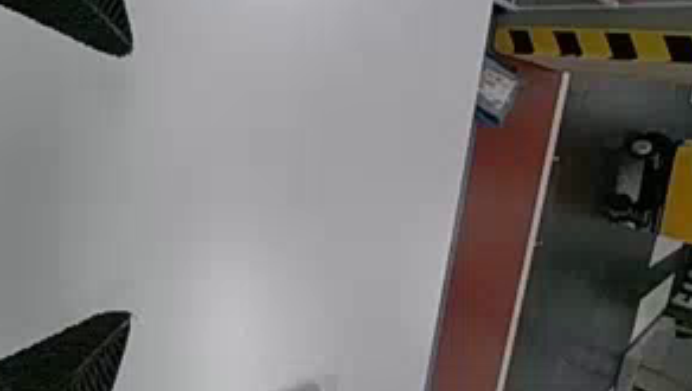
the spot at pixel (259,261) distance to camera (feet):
1.2
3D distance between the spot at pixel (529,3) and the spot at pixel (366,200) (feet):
6.1
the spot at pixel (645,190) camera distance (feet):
13.4
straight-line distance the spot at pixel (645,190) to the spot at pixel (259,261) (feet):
14.5
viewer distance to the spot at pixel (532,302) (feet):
10.6
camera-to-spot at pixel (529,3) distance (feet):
6.6
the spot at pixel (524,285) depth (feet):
9.9
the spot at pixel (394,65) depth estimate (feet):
1.4
